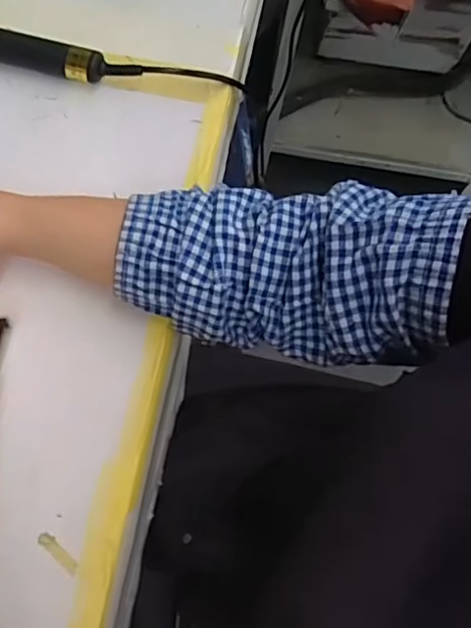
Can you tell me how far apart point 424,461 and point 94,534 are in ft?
0.695

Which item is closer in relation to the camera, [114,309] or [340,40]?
[114,309]

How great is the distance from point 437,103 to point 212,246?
3.760 ft

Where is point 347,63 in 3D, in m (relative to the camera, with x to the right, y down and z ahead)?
(0.253, -0.575, 1.270)

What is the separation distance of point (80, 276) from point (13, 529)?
171mm

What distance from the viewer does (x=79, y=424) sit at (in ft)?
1.294

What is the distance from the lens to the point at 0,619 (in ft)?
1.163

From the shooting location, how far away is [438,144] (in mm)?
1255

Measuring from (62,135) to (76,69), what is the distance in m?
0.061

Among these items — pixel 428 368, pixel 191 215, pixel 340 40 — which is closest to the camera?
pixel 428 368

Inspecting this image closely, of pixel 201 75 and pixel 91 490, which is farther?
pixel 201 75

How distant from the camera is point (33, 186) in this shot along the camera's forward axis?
20.08 inches

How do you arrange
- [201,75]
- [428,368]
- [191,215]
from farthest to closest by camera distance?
[201,75]
[191,215]
[428,368]

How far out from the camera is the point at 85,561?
1.236ft

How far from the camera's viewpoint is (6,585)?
0.361 m

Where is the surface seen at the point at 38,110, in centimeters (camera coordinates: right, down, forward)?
(-18.1, -18.8, 49.0)

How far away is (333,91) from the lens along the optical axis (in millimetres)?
1269

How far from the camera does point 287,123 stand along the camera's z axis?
1256 millimetres

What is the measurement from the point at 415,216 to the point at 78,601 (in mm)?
312

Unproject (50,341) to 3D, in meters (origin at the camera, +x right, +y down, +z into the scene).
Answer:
(-0.132, 0.018, 0.399)

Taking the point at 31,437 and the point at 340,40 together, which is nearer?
the point at 31,437

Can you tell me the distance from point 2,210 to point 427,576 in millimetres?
322

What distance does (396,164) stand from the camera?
1.286 meters
